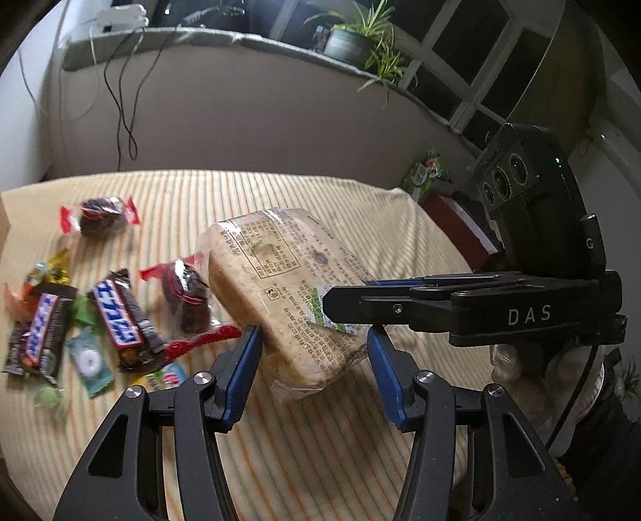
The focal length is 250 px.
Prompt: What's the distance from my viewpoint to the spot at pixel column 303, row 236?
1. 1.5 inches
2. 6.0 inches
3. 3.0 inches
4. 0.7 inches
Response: 2

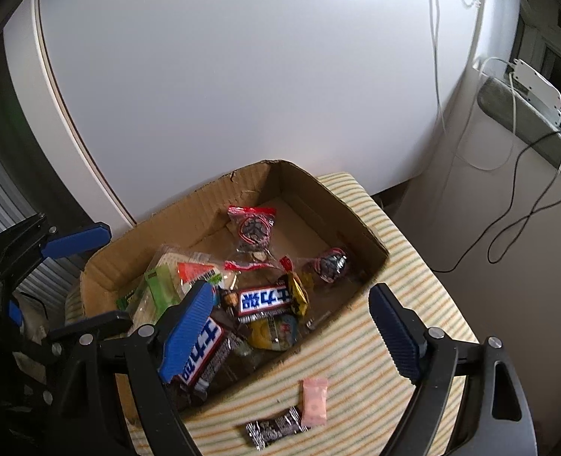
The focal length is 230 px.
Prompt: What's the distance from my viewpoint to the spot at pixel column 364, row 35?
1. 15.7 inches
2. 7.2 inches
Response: 2

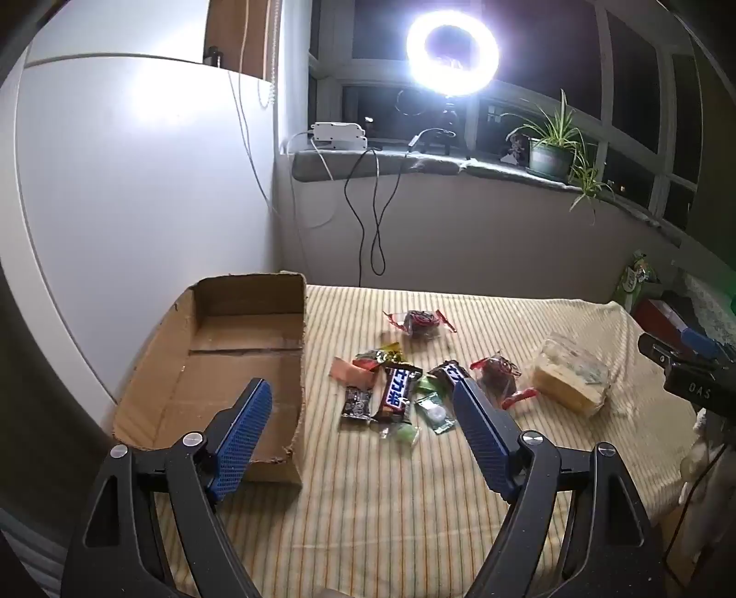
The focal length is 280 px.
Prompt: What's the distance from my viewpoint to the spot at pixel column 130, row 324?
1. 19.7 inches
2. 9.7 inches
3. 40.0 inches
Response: 2

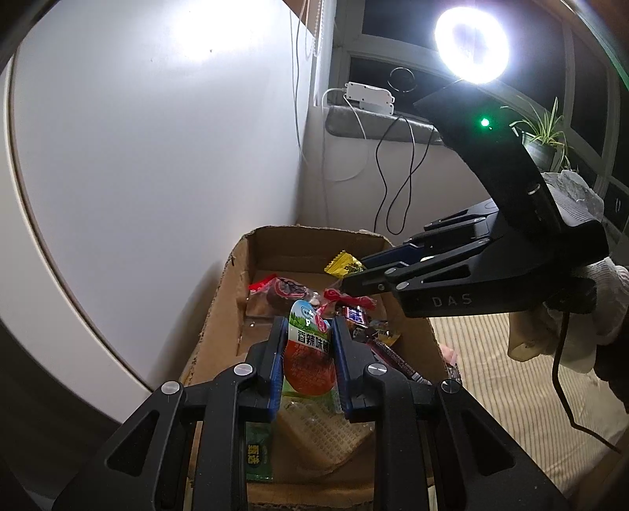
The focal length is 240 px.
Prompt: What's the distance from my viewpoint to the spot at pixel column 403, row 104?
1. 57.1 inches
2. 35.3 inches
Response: 1

